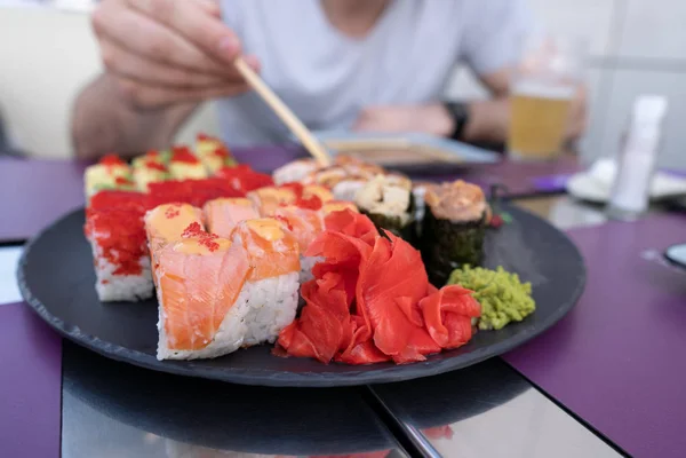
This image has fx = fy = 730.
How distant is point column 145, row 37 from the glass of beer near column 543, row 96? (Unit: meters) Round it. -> They're about 0.41 meters apart.
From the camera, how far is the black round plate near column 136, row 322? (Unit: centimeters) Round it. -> The black round plate near column 136, row 322 sits about 38 centimeters away.
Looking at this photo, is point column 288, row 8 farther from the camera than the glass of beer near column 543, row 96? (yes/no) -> yes
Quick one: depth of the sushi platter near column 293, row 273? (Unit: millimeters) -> 376 millimeters.
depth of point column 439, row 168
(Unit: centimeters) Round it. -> 67 centimeters, roughly.
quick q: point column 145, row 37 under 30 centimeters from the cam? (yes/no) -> no
